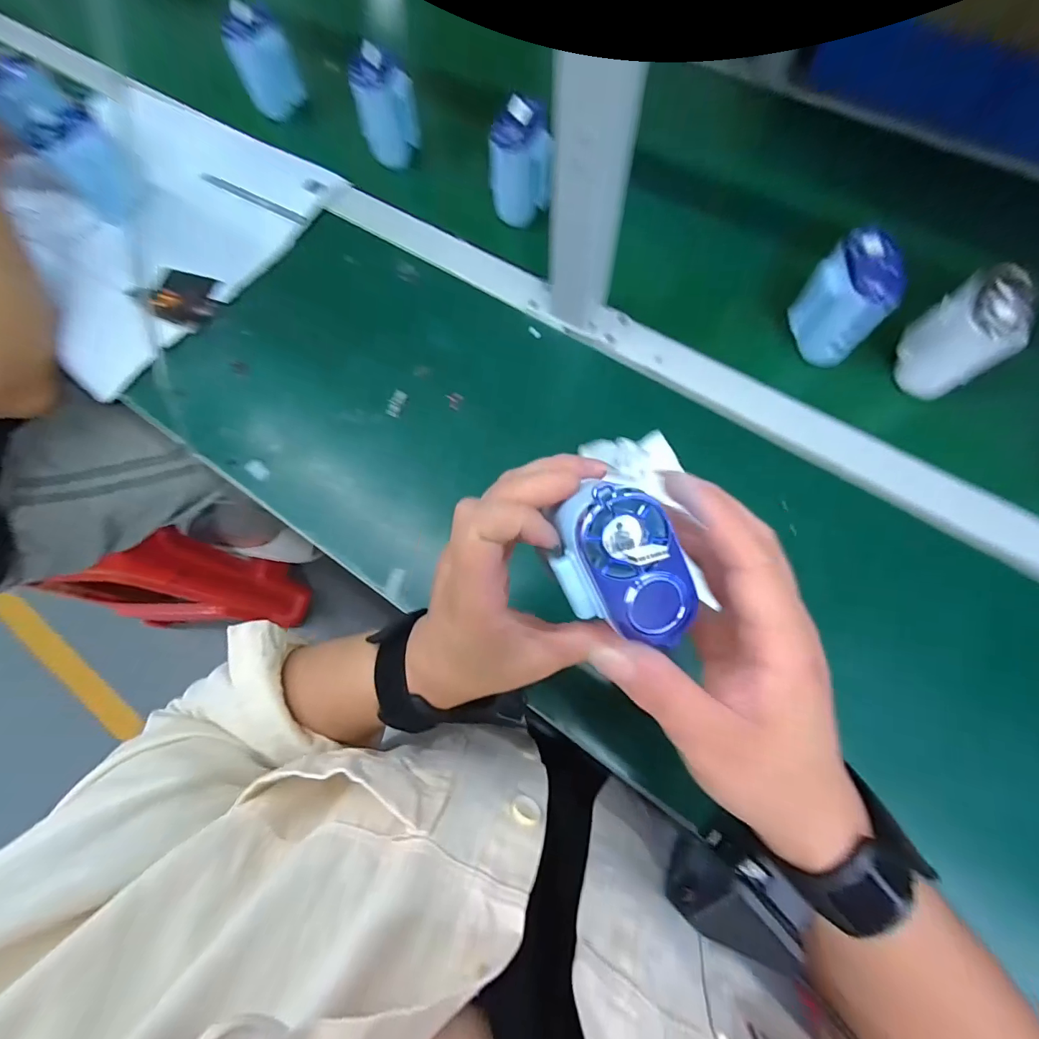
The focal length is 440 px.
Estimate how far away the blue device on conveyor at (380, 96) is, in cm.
48.6
